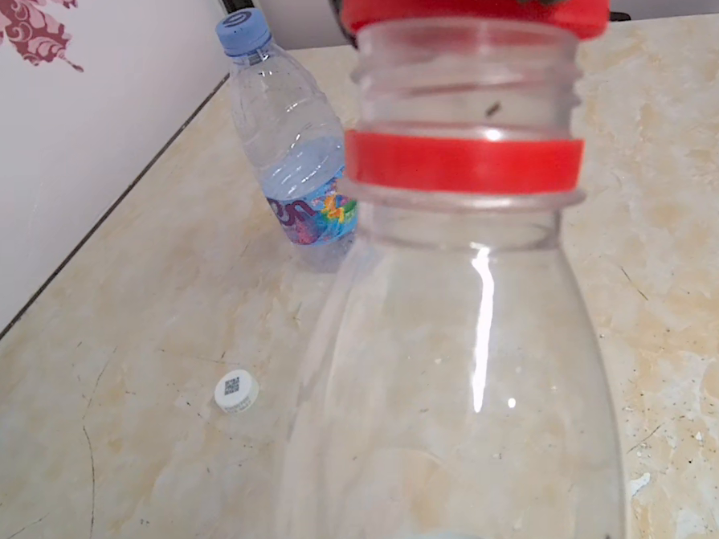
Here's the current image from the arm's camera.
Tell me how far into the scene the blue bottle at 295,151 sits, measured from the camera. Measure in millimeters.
389 mm
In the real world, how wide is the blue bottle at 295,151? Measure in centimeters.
6.9 cm
